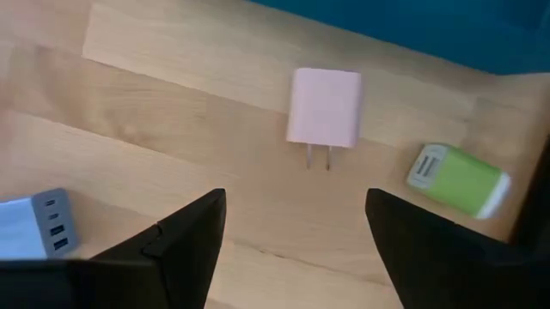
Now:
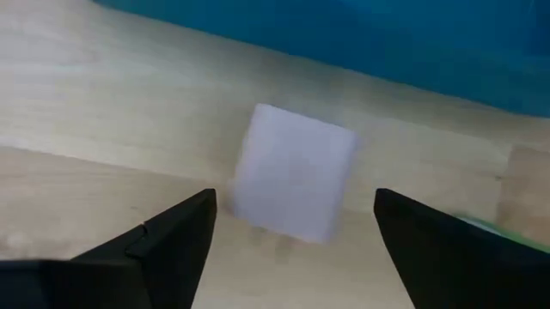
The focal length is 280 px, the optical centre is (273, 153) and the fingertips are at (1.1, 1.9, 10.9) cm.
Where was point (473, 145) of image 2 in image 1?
[446, 95]
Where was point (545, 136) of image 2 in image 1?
[504, 92]
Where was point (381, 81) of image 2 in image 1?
[384, 44]
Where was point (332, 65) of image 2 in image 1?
[349, 32]
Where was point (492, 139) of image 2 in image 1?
[461, 91]
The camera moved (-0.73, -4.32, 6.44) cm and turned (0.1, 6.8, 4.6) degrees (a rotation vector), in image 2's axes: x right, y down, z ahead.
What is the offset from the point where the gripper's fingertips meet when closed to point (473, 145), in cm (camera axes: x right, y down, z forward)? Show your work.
Match in image 1: (446, 95)
Lens distortion: small
With the camera's turn undone = (446, 95) rotated by (-0.1, -6.8, -4.6) degrees = (398, 87)
Disparity in x = 398 − 473 = -75 px
Pixels from centre = 398 − 273 = 125 px
Depth = (focal length × move right − pixels from centre × move ahead) / disparity = (280 × (-0.73) − 125 × 6.44) / (-75) = (-204.4 − 805) / (-75) = -1009.4 / (-75) = 13.5 cm
Right of the camera ≈ 9.8 cm
Down from the camera ≈ -0.4 cm
Offset = (right, down, depth) − fingertips = (9.8, -0.4, 13.5) − (1.1, 1.9, 10.9) = (8.7, -2.3, 2.6) cm
Between the fingers? no
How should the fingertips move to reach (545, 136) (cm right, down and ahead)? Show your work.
Match in image 1: (504, 92)
Lens distortion: small
With the camera's turn undone = (504, 92) rotated by (-0.1, -6.8, -4.6) degrees = (448, 82)
Disparity in x = 448 − 545 = -97 px
Pixels from centre = 448 − 273 = 175 px
Depth = (focal length × move right − pixels from centre × move ahead) / disparity = (280 × (-0.73) − 175 × 6.44) / (-97) = (-204.4 − 1127) / (-97) = -1331.4 / (-97) = 13.7 cm
Right of the camera = (x − centre x) × depth / focal length = (545 − 273) × 13.7 / 280 = 13.3 cm
Down from the camera = (y − centre y) × depth / focal length = (136 − 153) × 13.7 / 280 = -0.8 cm
Offset = (right, down, depth) − fingertips = (13.3, -0.8, 13.7) − (1.1, 1.9, 10.9) = (12.2, -2.7, 2.8) cm
Between the fingers? no
